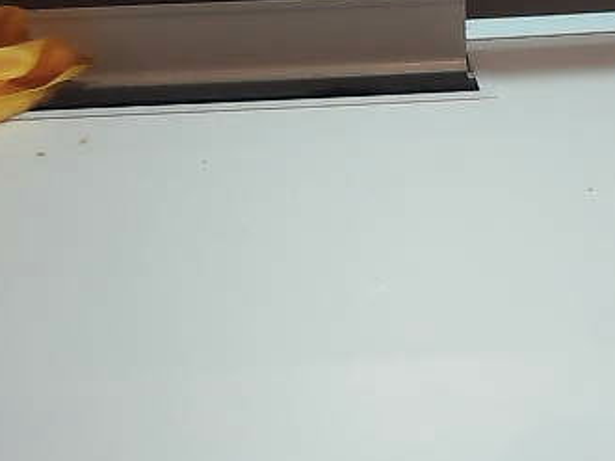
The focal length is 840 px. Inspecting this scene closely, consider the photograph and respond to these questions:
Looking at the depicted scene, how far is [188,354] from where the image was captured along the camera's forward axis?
0.389m

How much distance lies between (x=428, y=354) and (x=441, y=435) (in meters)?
0.053

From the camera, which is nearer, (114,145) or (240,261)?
(240,261)

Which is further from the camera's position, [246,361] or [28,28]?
[28,28]

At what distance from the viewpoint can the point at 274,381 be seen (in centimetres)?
36.4

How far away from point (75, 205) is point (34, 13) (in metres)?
0.281

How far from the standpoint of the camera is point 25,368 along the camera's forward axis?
1.292 ft

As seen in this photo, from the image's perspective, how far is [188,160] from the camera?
1.917 ft

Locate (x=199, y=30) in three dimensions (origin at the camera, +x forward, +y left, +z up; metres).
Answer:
(0.744, 0.090, 0.169)

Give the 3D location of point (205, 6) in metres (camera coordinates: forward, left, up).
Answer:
(0.736, 0.084, 0.188)

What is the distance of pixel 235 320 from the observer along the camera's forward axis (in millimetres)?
410

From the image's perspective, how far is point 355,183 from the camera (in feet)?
1.742

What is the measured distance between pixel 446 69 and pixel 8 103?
1.126 feet

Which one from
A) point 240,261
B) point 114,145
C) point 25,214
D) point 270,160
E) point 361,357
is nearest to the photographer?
point 361,357

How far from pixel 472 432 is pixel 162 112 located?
0.424 meters

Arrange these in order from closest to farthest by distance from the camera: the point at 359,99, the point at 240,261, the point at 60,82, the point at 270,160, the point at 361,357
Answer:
the point at 361,357 → the point at 240,261 → the point at 270,160 → the point at 359,99 → the point at 60,82

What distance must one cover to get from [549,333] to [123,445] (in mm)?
187

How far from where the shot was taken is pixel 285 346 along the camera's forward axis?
387 mm

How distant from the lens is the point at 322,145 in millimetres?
588

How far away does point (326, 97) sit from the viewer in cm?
67.5

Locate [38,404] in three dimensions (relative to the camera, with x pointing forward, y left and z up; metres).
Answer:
(0.369, 0.111, -0.073)

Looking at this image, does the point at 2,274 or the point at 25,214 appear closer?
the point at 2,274

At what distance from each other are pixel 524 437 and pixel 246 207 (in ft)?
0.824
